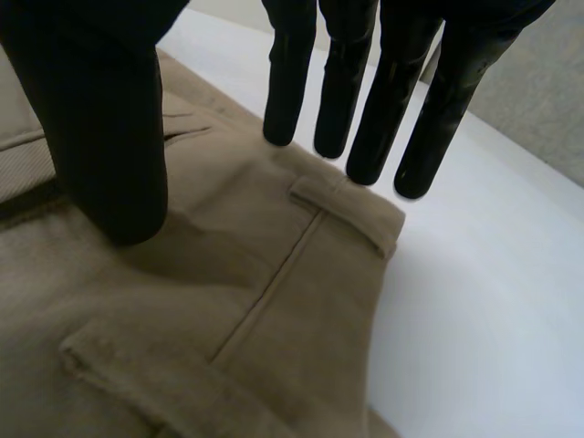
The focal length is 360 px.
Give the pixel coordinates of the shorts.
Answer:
(229,302)

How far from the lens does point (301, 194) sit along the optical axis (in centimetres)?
22.7

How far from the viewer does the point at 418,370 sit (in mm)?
229

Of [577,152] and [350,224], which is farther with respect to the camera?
[577,152]

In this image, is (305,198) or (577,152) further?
(577,152)

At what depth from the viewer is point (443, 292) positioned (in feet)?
0.93

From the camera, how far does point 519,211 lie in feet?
1.26

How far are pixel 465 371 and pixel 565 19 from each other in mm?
590

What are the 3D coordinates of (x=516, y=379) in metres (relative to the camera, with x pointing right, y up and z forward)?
(0.153, -0.110, 0.239)

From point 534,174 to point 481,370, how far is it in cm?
34.9

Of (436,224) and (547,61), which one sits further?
(547,61)

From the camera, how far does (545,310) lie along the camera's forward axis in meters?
0.29

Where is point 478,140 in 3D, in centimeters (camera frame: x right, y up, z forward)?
(27.9, 11.1, 52.6)

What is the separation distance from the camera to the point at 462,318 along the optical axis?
0.27 m

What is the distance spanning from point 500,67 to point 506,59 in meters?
0.01

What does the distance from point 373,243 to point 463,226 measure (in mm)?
166

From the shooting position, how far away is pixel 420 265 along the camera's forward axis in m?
0.30

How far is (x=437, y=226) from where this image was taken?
1.121ft
